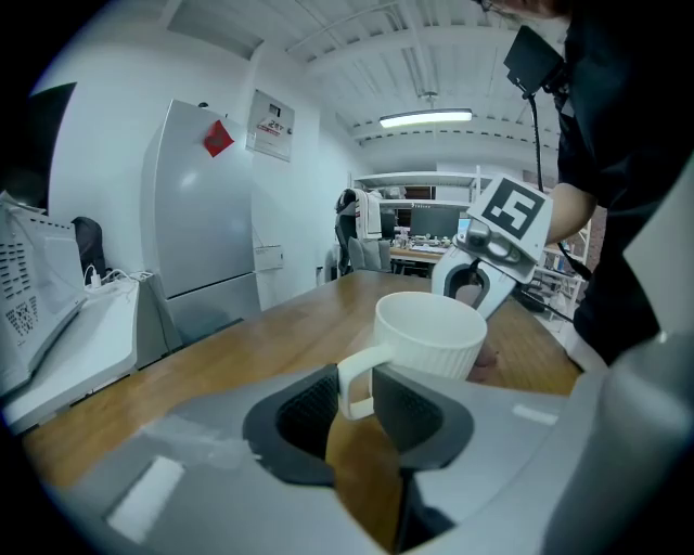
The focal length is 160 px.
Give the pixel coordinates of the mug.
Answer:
(431, 334)

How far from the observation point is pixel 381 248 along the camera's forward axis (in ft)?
4.708

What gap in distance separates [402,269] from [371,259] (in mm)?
979

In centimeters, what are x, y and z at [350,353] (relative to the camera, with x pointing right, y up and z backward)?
(0.0, -10.6, -22.2)

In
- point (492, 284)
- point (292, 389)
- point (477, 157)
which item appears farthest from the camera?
point (477, 157)

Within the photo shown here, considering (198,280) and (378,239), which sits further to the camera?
(378,239)

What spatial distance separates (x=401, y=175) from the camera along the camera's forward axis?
206.2cm

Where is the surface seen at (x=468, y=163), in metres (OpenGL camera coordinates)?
(2.195, 2.185, -2.255)

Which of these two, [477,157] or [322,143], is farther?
[477,157]

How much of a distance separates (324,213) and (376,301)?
1960 mm

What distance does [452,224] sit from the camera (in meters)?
1.638

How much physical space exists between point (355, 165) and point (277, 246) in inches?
85.55

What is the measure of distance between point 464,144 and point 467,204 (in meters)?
1.273

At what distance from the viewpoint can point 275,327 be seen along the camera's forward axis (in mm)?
273

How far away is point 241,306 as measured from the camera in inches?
32.40

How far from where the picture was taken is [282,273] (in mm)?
1469

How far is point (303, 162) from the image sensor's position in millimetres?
1369

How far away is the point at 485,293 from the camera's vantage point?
0.152 metres
